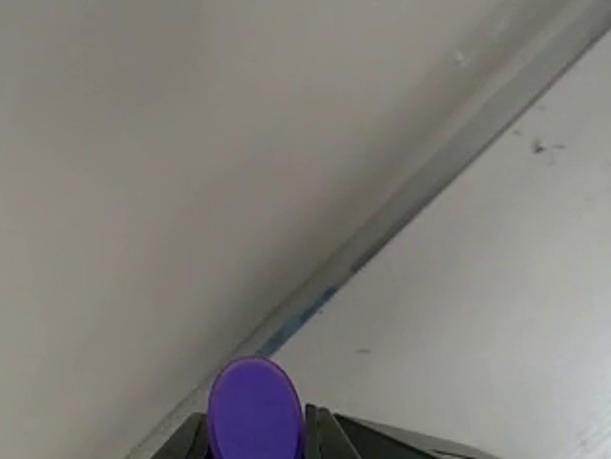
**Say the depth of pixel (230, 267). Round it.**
The camera is separated from pixel (230, 267) by 40 cm.

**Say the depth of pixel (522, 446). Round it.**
The camera is separated from pixel (522, 446) by 34 cm.

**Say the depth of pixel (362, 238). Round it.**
The camera is separated from pixel (362, 238) by 42 cm.

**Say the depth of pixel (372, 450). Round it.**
The camera is separated from pixel (372, 450) by 23 cm.

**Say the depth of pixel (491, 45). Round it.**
The camera is separated from pixel (491, 45) by 39 cm.

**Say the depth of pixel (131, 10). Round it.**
The camera is separated from pixel (131, 10) by 27 cm.

